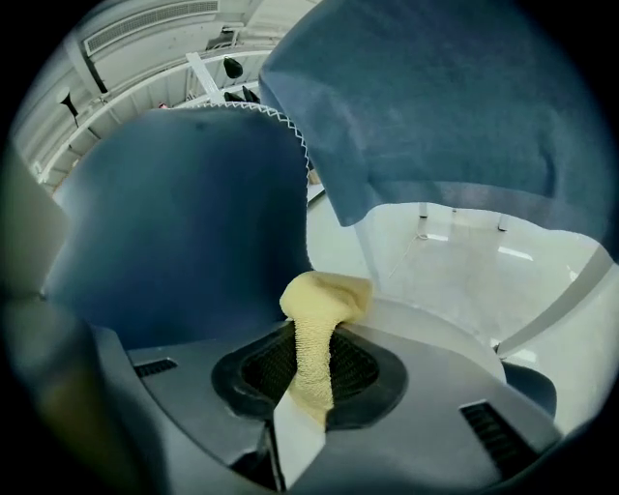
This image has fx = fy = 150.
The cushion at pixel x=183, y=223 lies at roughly 12cm from the camera.
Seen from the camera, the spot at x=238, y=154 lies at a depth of 12cm.
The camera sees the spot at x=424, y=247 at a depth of 67cm.
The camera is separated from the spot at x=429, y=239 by 69cm.
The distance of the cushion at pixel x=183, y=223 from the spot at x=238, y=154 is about 9cm.
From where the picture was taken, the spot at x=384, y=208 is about 107cm away.
